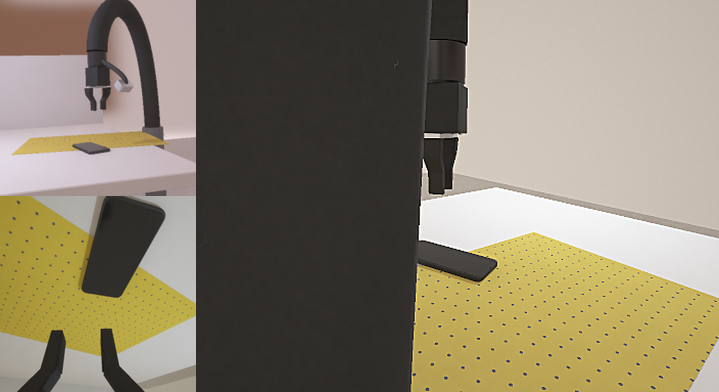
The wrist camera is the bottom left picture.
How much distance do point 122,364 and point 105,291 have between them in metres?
0.410

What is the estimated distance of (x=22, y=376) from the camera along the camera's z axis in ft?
2.103

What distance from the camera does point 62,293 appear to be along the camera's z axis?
25.6 cm

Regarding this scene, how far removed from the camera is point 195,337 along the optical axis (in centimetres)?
39.2

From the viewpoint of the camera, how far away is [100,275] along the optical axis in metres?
0.217

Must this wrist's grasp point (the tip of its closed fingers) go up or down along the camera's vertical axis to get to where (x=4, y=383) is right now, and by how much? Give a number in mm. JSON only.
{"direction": "down", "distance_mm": 348}

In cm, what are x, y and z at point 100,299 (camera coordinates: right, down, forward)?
(0.5, 1.1, 27.0)

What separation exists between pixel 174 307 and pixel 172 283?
0.070 metres

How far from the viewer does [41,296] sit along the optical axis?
0.261 metres

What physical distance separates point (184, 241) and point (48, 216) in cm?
16.7

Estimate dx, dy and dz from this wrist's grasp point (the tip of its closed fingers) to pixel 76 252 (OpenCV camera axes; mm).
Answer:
(-15, -90, 74)

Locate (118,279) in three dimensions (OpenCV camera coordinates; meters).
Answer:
(0.031, -0.022, 0.223)

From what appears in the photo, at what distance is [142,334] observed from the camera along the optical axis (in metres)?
0.371

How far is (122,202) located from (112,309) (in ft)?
0.614

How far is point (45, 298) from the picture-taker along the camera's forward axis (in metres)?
0.264

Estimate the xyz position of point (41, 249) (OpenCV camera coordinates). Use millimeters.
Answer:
(-74, -58, 192)

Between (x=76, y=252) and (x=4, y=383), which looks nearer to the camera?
(x=76, y=252)

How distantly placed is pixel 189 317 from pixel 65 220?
0.308m

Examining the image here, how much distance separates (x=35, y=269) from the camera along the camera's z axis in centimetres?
21.6

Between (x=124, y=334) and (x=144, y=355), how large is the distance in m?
0.164

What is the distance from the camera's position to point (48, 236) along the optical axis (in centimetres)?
17.9
